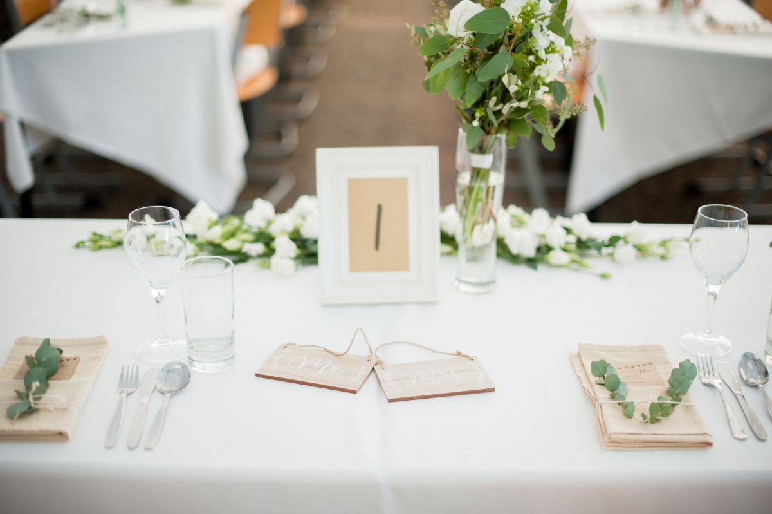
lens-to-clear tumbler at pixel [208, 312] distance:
1.21m.
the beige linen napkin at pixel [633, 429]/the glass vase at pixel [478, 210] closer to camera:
The beige linen napkin.
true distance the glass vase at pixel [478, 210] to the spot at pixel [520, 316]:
0.16m.
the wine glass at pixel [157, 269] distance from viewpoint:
1.23m.
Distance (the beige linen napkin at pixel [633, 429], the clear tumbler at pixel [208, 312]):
0.52m.
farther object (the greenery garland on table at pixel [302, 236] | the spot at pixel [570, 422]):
The greenery garland on table at pixel [302, 236].
